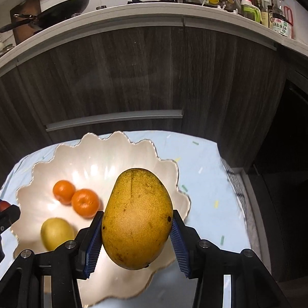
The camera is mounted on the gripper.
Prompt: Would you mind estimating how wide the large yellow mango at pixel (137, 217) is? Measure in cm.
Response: 4.6 centimetres

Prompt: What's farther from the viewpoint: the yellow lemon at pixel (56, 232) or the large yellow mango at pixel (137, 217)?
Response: the yellow lemon

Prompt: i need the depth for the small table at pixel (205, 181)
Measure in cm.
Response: 26.4 centimetres

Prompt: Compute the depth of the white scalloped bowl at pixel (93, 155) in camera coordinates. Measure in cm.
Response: 29.0 centimetres

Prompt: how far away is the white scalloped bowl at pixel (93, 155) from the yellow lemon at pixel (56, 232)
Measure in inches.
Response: 6.2 inches

